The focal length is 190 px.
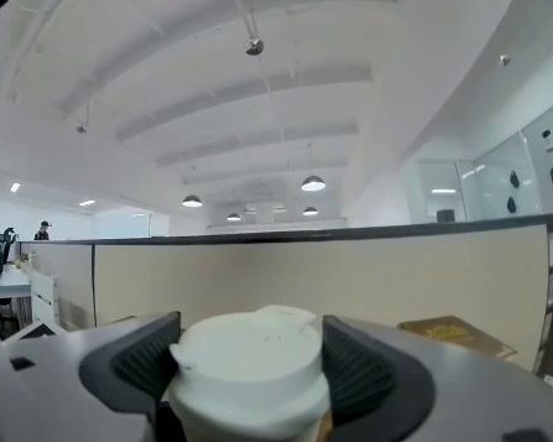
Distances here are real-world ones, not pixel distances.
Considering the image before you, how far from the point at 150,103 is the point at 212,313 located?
399.9cm

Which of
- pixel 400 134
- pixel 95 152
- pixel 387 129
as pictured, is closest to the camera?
pixel 400 134

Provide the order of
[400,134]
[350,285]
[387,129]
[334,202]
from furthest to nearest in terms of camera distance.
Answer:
[334,202] > [387,129] > [400,134] > [350,285]

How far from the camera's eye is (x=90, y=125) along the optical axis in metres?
2.62

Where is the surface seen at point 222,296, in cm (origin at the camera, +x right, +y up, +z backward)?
(-14.5, -20.7, -47.0)

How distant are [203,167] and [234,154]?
114.1 centimetres

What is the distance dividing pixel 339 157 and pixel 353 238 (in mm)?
5059

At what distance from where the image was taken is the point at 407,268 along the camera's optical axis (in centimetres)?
40.8

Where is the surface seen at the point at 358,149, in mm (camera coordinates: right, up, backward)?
(2012, 1732, -4294)

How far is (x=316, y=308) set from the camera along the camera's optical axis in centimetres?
42.6

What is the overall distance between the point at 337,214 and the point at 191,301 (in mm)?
6614

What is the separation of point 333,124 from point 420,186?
2.21m

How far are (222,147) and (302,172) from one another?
2412 millimetres

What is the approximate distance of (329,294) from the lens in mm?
428

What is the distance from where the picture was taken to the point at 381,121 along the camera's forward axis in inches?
109.83

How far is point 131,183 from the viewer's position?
4137 millimetres

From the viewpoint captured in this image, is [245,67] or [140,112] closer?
[245,67]

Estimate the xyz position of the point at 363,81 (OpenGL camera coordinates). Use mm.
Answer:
(1549, 2374, -2688)

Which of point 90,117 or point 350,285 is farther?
point 90,117

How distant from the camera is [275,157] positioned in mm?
4851

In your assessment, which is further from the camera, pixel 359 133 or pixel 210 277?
pixel 359 133

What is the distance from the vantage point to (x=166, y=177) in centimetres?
507.2

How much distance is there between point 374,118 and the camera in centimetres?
302.7
